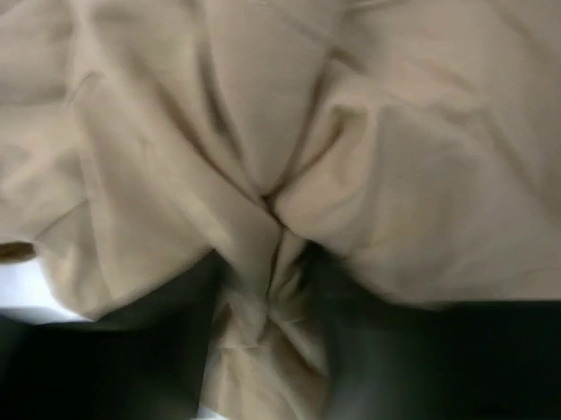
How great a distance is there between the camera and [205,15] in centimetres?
11.2

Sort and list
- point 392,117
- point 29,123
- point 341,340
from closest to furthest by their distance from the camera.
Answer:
1. point 341,340
2. point 392,117
3. point 29,123

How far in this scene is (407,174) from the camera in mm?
120

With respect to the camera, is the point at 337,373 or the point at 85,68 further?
the point at 85,68

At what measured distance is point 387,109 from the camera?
112 mm

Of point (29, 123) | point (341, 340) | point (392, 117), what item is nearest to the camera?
point (341, 340)

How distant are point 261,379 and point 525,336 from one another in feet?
0.406

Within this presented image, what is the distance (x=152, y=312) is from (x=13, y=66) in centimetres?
11.6

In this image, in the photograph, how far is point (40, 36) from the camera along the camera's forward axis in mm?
126

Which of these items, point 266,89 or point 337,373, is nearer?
point 337,373

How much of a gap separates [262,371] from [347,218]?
0.069m

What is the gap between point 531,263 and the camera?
5.06 inches

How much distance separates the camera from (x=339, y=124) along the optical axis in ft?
0.388

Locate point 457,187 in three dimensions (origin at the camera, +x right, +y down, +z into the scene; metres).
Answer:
(0.063, -0.008, 0.123)

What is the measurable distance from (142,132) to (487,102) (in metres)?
0.118

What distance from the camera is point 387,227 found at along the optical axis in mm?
125

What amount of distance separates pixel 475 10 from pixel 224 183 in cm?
9.8

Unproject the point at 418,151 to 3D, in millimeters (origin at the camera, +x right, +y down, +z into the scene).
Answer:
(47, -20, 118)

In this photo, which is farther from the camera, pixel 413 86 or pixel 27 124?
pixel 27 124

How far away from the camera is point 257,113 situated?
11.5 cm

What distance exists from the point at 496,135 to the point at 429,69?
3.2 cm

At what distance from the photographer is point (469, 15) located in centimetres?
10.9

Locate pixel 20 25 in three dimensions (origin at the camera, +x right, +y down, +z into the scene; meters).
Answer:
(-0.094, -0.066, 0.126)
